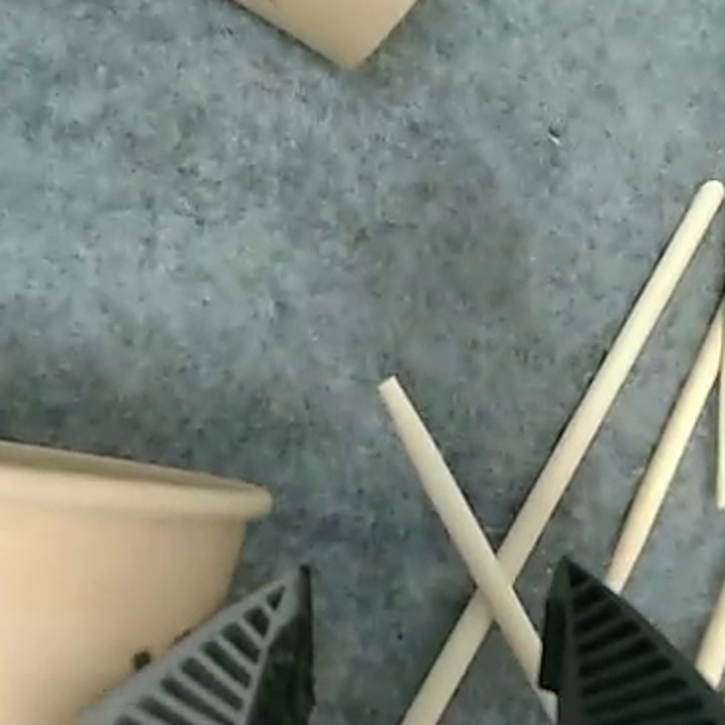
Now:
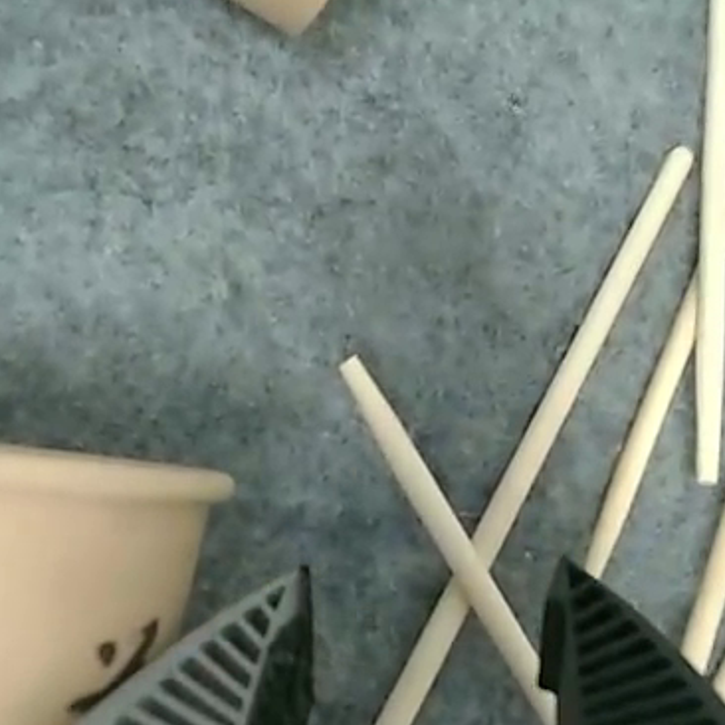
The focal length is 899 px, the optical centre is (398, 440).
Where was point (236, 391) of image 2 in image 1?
[278, 405]
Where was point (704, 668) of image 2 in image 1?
[716, 685]
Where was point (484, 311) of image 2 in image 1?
[516, 335]
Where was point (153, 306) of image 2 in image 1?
[202, 322]
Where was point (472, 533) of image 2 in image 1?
[497, 549]
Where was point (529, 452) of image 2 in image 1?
[555, 472]
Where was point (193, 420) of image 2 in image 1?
[236, 432]
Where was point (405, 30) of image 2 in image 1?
[450, 61]
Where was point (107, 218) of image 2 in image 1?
[162, 237]
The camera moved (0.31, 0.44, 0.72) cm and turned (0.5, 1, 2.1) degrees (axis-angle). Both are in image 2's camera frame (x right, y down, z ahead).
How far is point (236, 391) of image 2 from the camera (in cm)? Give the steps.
In image 1: (278, 405)
Lens distortion: small
Corrected for the turn = (278, 405) rotated by (-0.5, -1, -2.1) degrees = (261, 417)
Shift in y = 417 − 391 = 26 px
Pixels from centre = 417 − 440 = -23 px
Depth = (focal length × move down − pixels from centre × move ahead) ÷ shift = (899 × 0.44 − (-23) × 0.72) ÷ 26 = (395.56 − (-16.56)) ÷ 26 = 412.12 ÷ 26 = 15.9 cm
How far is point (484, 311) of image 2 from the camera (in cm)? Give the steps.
In image 1: (516, 335)
Lens distortion: small
Corrected for the turn = (516, 335) rotated by (-0.5, -1, -2.1) degrees = (496, 339)
Shift in y = 339 − 311 = 28 px
Pixels from centre = 339 − 440 = -101 px
Depth = (focal length × move down − pixels from centre × move ahead) ÷ shift = (899 × 0.44 − (-101) × 0.72) ÷ 28 = (395.56 − (-72.72)) ÷ 28 = 468.28 ÷ 28 = 16.7 cm
